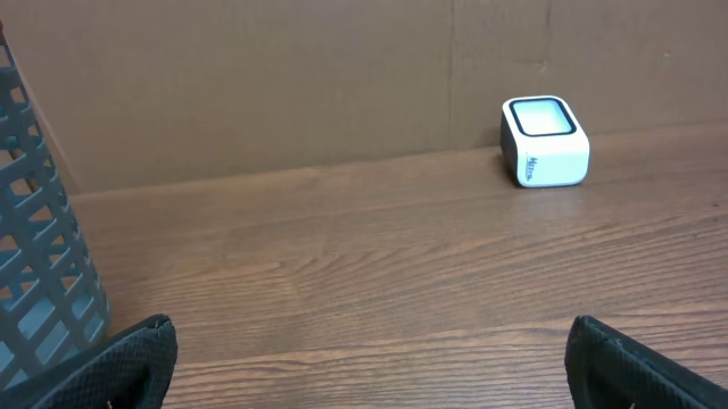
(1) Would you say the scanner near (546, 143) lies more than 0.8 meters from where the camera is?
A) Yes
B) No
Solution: B
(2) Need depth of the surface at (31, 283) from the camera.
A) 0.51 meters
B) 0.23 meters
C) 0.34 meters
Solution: B
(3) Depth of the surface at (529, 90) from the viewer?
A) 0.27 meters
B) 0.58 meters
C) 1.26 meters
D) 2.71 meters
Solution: B
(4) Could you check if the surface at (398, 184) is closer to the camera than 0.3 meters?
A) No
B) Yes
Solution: A
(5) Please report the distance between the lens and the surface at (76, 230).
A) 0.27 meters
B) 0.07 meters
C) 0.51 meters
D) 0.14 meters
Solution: A
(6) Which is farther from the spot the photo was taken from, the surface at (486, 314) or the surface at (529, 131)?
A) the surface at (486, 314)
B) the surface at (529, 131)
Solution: B
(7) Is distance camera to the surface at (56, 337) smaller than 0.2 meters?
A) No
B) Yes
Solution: A
